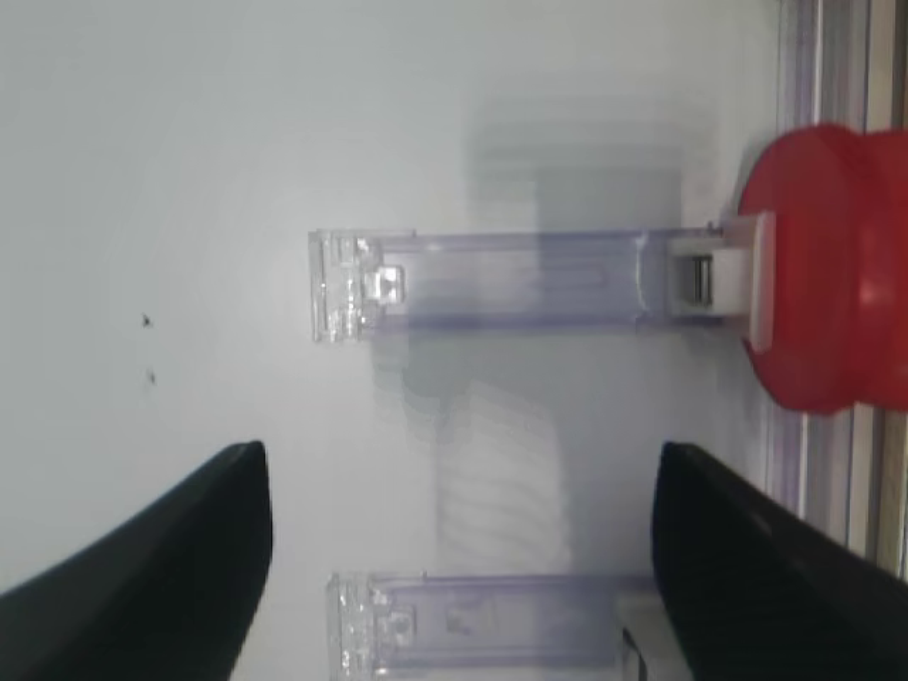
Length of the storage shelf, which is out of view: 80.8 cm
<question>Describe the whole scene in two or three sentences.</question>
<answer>Two clear plastic strips with pale blocks towards their right ends lie across a smooth, light grey surface, one above the other. A rounded red object sits at the right edge, next to the end of the upper strip. Two dark, blurry gripper fingers reach in from the lower corners.</answer>
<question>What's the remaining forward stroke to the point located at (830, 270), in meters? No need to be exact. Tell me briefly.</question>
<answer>That'd be 0.07 m.</answer>
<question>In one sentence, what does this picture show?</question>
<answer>It shows a close view of clear plastic strips on a pale grey surface, with a red object at the right and dark gripper fingers at the bottom.</answer>
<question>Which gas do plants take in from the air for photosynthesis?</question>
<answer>Carbon dioxide</answer>
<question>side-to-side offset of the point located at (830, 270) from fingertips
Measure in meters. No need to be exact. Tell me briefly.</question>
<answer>Around 0.10 m to the right.</answer>
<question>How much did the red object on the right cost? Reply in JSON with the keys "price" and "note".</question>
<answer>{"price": null, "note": "The price can't be told from the photo."}</answer>
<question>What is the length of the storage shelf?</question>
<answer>The storage shelf is 80.8 cm long.</answer>
